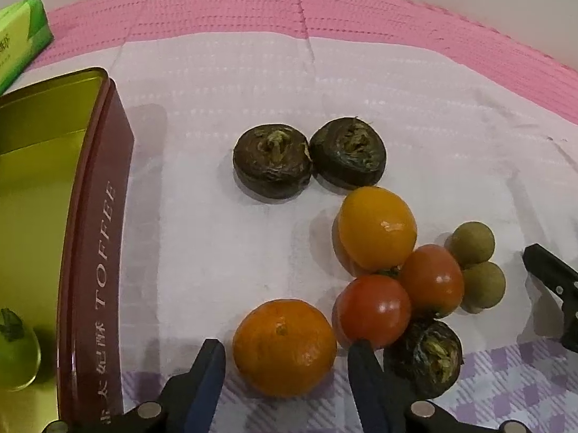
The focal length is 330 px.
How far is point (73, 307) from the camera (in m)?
0.091
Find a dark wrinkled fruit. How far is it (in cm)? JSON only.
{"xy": [271, 159], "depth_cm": 14.7}
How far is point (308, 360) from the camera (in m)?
0.111
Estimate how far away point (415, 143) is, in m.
0.188
